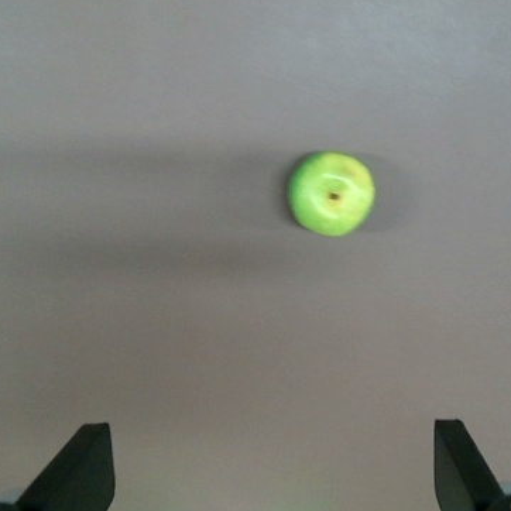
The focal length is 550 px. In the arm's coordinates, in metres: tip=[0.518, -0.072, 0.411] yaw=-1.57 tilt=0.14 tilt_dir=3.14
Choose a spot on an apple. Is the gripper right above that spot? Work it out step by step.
Apple: at (333, 192)
Spot straight below the gripper: (294, 197)
Offset right in the picture ≈ 0.038 m
Offset up in the picture ≈ 0.005 m
Picture right, in the arm's axes = (cos(yaw), sin(yaw)) = (cos(-1.57), sin(-1.57)) = (0.001, -1.000)
Picture up, in the arm's axes = (-sin(yaw), cos(yaw)) = (1.000, 0.001)
Move = offset right × picture right + offset up × picture up = 0.038 × (0.001, -1.000) + 0.005 × (1.000, 0.001) = (0.005, -0.038) m
Target = tip + move = (0.518, -0.072) + (0.005, -0.038) = (0.523, -0.110) m
Distance to move = √(0.005² + (-0.038)²) = 0.038 m
Lined up (within 0.02 m)? 0.038 ≥ 0.02, so no
